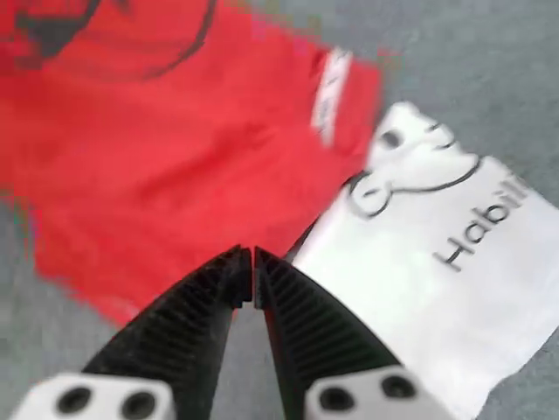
What's the camera depth reading for the white label @ (331, 97)?
=> 22.3 centimetres
How far is the white label @ (331, 97) located from the point at (210, 90)?
=> 6.8 centimetres
Work out how far the point at (210, 90) is from the camera's viewpoint.
=> 21.7 centimetres
